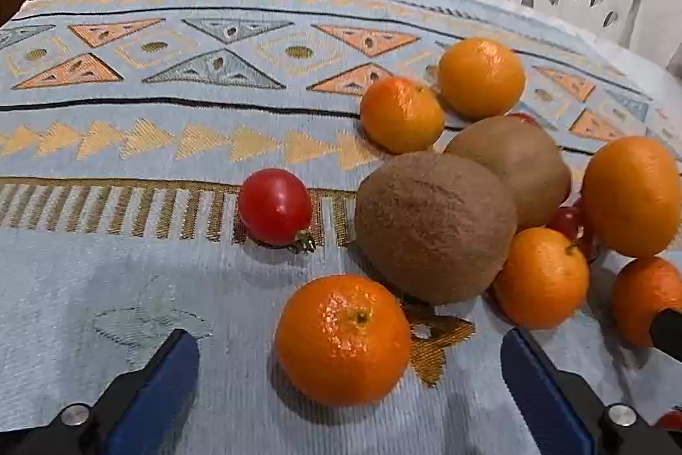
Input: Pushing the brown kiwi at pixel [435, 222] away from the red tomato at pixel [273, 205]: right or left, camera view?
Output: right
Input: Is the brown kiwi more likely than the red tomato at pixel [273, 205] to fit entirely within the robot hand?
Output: no
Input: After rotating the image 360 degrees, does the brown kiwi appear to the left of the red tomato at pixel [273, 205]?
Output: no
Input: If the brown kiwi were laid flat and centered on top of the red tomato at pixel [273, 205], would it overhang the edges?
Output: yes
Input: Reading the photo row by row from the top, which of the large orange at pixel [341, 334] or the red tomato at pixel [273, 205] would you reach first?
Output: the red tomato
